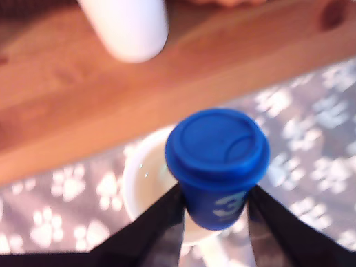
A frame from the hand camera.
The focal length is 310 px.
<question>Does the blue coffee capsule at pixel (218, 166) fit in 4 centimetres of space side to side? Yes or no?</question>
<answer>yes</answer>
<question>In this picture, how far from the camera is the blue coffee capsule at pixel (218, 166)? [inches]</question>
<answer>3.5 inches</answer>
